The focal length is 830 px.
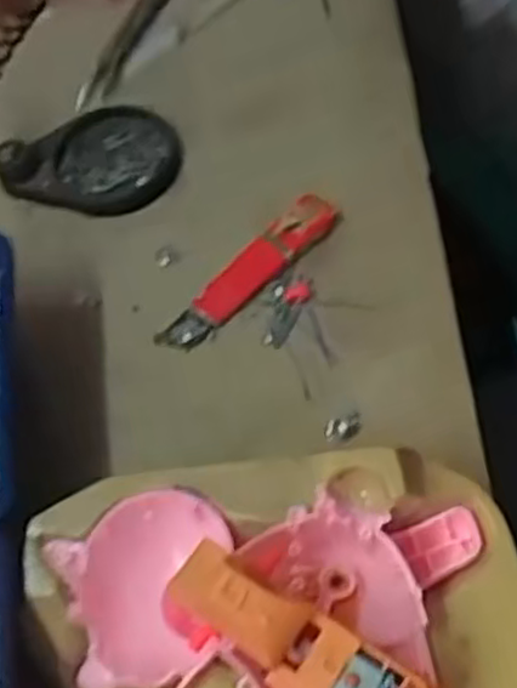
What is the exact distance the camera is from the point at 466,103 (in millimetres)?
822

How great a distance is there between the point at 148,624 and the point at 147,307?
0.565ft

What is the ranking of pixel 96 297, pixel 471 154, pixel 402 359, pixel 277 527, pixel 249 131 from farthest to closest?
pixel 471 154 > pixel 249 131 > pixel 96 297 > pixel 402 359 > pixel 277 527

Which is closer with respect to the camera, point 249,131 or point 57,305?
point 57,305

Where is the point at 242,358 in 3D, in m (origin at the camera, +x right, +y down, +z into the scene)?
(-0.008, 0.008, 0.398)

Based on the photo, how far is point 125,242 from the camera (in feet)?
1.472

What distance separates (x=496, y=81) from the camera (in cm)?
83.1

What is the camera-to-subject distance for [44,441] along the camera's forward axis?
1.423 feet

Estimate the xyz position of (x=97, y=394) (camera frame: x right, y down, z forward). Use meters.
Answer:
(-0.084, 0.028, 0.435)

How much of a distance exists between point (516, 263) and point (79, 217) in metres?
0.576

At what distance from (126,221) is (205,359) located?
0.325ft

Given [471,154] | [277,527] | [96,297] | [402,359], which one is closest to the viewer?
[277,527]

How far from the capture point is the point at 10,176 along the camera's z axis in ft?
1.506

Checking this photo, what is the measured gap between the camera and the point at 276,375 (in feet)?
1.277

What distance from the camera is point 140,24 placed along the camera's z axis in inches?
11.82

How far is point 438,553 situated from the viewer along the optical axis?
1.024 ft

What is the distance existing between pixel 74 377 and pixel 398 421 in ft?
0.555

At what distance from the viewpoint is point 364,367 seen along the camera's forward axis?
0.389 meters

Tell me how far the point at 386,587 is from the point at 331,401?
0.342 ft

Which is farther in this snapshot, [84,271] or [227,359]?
[84,271]

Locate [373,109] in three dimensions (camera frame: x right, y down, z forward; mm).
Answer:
(60, -119, 466)

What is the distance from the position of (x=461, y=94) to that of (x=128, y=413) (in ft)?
1.836

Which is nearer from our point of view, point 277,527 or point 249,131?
point 277,527
